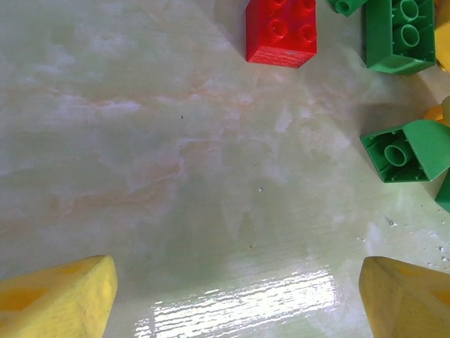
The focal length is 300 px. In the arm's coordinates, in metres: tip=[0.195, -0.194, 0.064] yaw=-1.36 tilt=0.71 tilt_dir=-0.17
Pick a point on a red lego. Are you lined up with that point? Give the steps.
Red lego: at (280, 16)
Spot straight below the gripper: (205, 235)
Error right in the picture: about 0.030 m
Error up in the picture: about 0.106 m
Picture right, in the arm's axes = (cos(yaw), sin(yaw)) = (cos(-1.36), sin(-1.36)) = (0.209, -0.978)
Picture up, in the arm's axes = (-sin(yaw), cos(yaw)) = (0.978, 0.209)
Move = error right * picture right + error up * picture up = 0.030 * (0.209, -0.978) + 0.106 * (0.978, 0.209) = (0.110, -0.007) m
Target = tip + move = (0.195, -0.194) + (0.110, -0.007) = (0.305, -0.201) m
Length of the move = sqrt(0.110^2 + (-0.007)^2) = 0.110 m
Lined up (within 0.02 m)? 0.110 >= 0.02, so no
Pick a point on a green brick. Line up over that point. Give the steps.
Green brick: at (412, 152)
Spot straight below the gripper: (205, 235)
Error right in the picture: about 0.106 m
Error up in the picture: about 0.044 m
Picture right, in the arm's axes = (cos(yaw), sin(yaw)) = (cos(-1.36), sin(-1.36)) = (0.209, -0.978)
Picture up, in the arm's axes = (-sin(yaw), cos(yaw)) = (0.978, 0.209)
Move = error right * picture right + error up * picture up = 0.106 * (0.209, -0.978) + 0.044 * (0.978, 0.209) = (0.065, -0.094) m
Target = tip + move = (0.195, -0.194) + (0.065, -0.094) = (0.260, -0.288) m
Length of the move = sqrt(0.065^2 + (-0.094)^2) = 0.114 m
Already lined up (within 0.02 m)? 0.114 >= 0.02, so no
